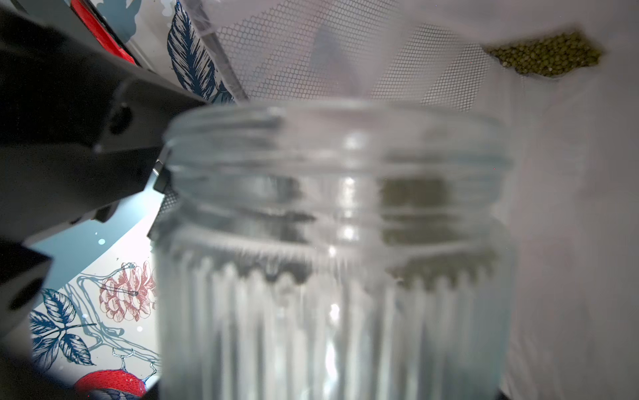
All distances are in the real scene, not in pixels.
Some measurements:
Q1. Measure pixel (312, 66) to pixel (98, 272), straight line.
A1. Just about 0.546 m.

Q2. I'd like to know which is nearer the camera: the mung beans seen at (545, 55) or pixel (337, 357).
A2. Pixel (337, 357) sits closer.

